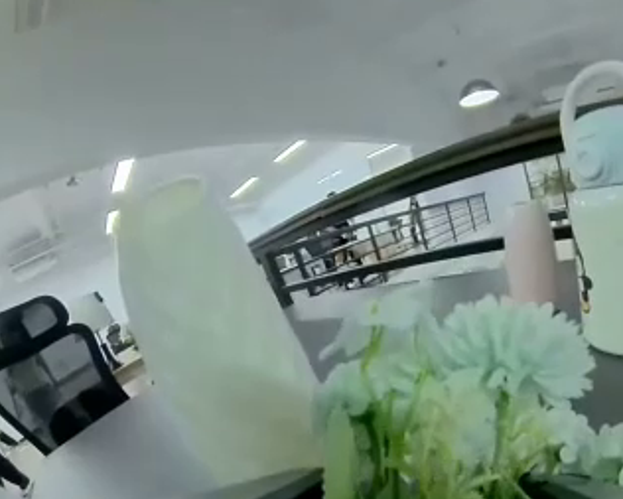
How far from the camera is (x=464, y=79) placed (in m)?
4.827

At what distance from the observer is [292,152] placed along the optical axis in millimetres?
6342

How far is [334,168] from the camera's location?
257.47 inches

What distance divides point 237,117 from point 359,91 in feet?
6.259

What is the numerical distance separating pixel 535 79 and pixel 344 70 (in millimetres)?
3816

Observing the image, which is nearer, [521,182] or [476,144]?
[476,144]

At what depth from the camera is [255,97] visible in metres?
3.361

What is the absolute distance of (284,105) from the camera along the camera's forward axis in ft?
11.782

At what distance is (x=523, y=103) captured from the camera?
200.11 inches

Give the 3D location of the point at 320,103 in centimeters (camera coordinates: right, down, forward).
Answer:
(3.2, -186.3, 390.0)

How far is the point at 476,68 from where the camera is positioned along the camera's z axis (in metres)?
4.460

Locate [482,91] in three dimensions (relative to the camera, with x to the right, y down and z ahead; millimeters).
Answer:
(1887, -2063, 3191)

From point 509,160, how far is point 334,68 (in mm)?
4044

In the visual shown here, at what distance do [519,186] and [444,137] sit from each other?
2179 mm

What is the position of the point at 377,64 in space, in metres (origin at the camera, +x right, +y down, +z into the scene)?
(0.796, -2.830, 4.324)

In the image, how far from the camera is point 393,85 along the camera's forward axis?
461.8 cm

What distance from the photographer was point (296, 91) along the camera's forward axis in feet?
11.986

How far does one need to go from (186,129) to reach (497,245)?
10.179 ft

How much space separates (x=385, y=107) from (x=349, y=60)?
0.951 m
